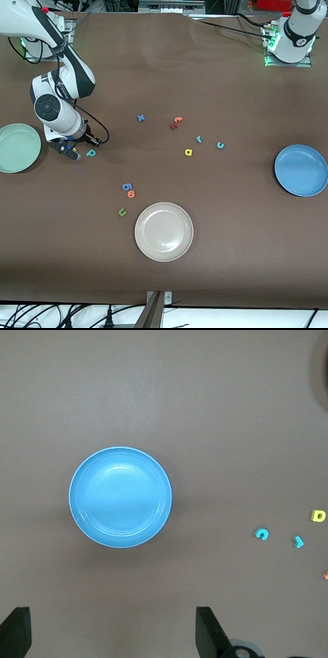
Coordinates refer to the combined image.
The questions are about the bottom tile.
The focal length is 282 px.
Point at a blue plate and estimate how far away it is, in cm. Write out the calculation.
Pixel: (120, 497)
Endpoints: (68, 497), (171, 497)
Apparent size = 171 - 68 = 103 px
Actual size: about 19.8 cm
Depth = focal length * actual size / apparent size = 282 * 19.8 / 103 = 54.2 cm
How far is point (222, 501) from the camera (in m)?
0.57
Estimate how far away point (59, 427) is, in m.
0.53
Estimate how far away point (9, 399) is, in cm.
51.8
